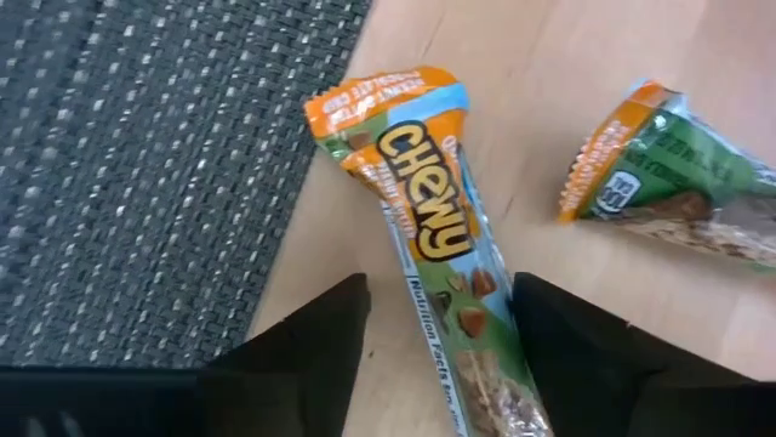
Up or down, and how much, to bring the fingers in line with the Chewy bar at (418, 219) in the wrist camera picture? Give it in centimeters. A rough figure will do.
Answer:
Shift 3 cm up to line up.
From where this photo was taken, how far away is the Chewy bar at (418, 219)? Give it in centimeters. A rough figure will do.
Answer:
Approximately 8 cm.
